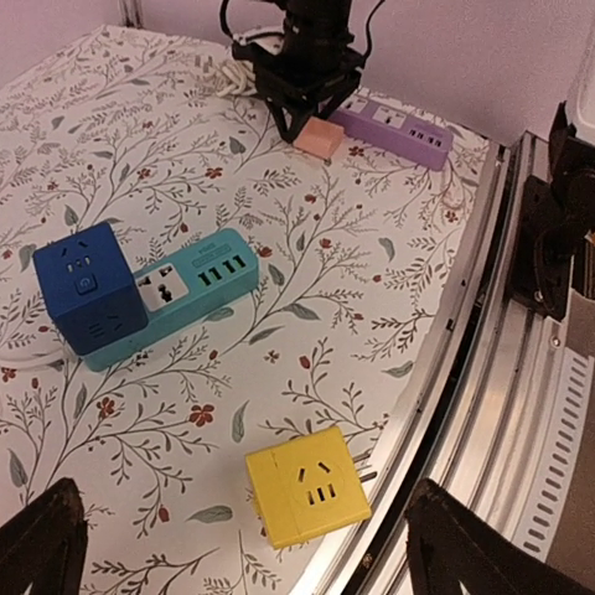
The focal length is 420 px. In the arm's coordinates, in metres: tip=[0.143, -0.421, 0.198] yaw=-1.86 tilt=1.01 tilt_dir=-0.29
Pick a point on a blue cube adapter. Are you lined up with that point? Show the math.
Blue cube adapter: at (89, 291)
Going straight down, the gripper lands at: (242, 525)
Gap right in the image ≈ -0.095 m
Gap up in the image ≈ 0.127 m
Image right, in the arm's axes = (cos(yaw), sin(yaw)) = (cos(-1.86), sin(-1.86)) = (-0.285, -0.958)
Image up, in the arm's axes = (-sin(yaw), cos(yaw)) = (0.958, -0.285)
Move = gap right × image right + gap up × image up = -0.095 × (-0.285, -0.958) + 0.127 × (0.958, -0.285) = (0.149, 0.055) m
Goal = tip + move = (0.143, -0.421) + (0.149, 0.055) = (0.292, -0.366) m
Length of the move = √(0.149² + 0.055²) = 0.159 m
Lined up (within 0.02 m)? 0.159 ≥ 0.02, so no
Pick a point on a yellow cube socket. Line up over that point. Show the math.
Yellow cube socket: at (306, 485)
Going straight down, the gripper lands at: (242, 525)
Gap right in the image ≈ 0.035 m
Gap up in the image ≈ 0.021 m
Image right, in the arm's axes = (cos(yaw), sin(yaw)) = (cos(-1.86), sin(-1.86)) = (-0.285, -0.958)
Image up, in the arm's axes = (-sin(yaw), cos(yaw)) = (0.958, -0.285)
Move = gap right × image right + gap up × image up = 0.035 × (-0.285, -0.958) + 0.021 × (0.958, -0.285) = (0.010, -0.040) m
Goal = tip + move = (0.143, -0.421) + (0.010, -0.040) = (0.153, -0.461) m
Length of the move = √(0.010² + (-0.040)²) = 0.041 m
Lined up before moving (within 0.02 m)? 0.041 ≥ 0.02, so no
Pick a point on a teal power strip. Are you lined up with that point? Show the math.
Teal power strip: at (192, 279)
Going straight down, the gripper lands at: (242, 525)
Gap right in the image ≈ -0.040 m
Gap up in the image ≈ 0.176 m
Image right, in the arm's axes = (cos(yaw), sin(yaw)) = (cos(-1.86), sin(-1.86)) = (-0.285, -0.958)
Image up, in the arm's axes = (-sin(yaw), cos(yaw)) = (0.958, -0.285)
Move = gap right × image right + gap up × image up = -0.040 × (-0.285, -0.958) + 0.176 × (0.958, -0.285) = (0.180, -0.012) m
Goal = tip + move = (0.143, -0.421) + (0.180, -0.012) = (0.323, -0.433) m
Length of the move = √(0.180² + (-0.012)²) = 0.180 m
Lined up (within 0.02 m)? 0.180 ≥ 0.02, so no
